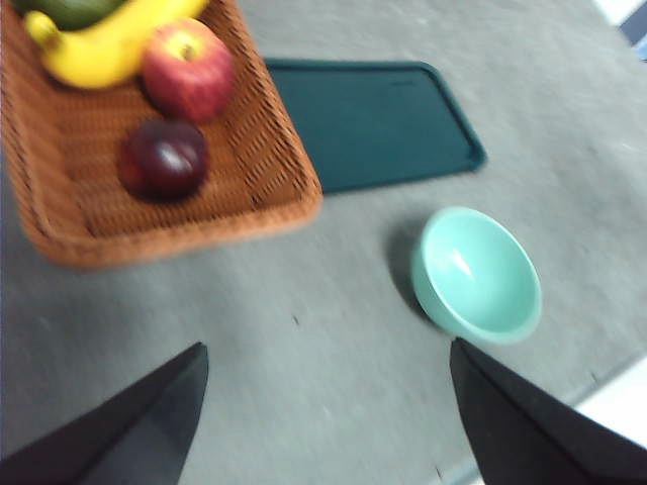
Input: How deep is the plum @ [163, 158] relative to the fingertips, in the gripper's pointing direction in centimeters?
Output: 20.1 centimeters
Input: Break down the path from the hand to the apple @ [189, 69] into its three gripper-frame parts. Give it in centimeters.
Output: 10.7 centimeters to the left, 7.2 centimeters up, 26.3 centimeters forward
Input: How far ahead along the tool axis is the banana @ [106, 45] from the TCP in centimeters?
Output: 27.1 centimeters
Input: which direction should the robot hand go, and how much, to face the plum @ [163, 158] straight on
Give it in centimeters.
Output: 11.2 centimeters to the left, 1.7 centimeters up
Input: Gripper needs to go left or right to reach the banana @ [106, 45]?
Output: Left
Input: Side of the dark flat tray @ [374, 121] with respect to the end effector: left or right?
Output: Right
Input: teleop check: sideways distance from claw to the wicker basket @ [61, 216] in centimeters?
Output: 17.1 centimeters to the left
